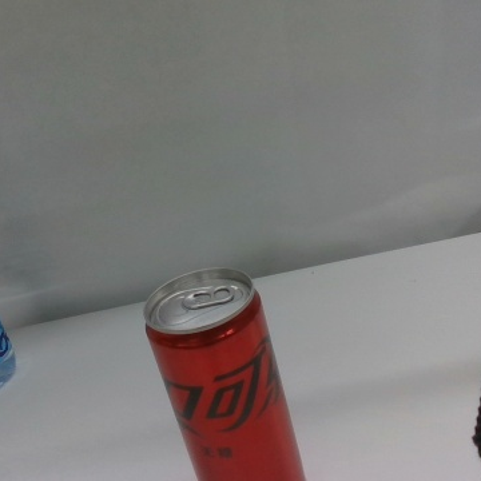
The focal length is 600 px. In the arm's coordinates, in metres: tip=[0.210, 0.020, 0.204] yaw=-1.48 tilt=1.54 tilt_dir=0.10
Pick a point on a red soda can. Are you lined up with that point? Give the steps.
Red soda can: pixel (223, 374)
Where the gripper would land if it went straight down: below the image
Gap right in the image ≈ -0.017 m
Gap up in the image ≈ 0.123 m
Image right, in the arm's axes = (cos(yaw), sin(yaw)) = (cos(-1.48), sin(-1.48)) = (0.091, -0.996)
Image up, in the arm's axes = (-sin(yaw), cos(yaw)) = (0.996, 0.091)
Move = gap right * image right + gap up * image up = -0.017 * (0.091, -0.996) + 0.123 * (0.996, 0.091) = (0.121, 0.028) m
Target = tip + move = (0.210, 0.020) + (0.121, 0.028) = (0.331, 0.048) m
Length of the move = sqrt(0.121^2 + 0.028^2) = 0.124 m
Lined up (within 0.02 m)? 0.124 >= 0.02, so no
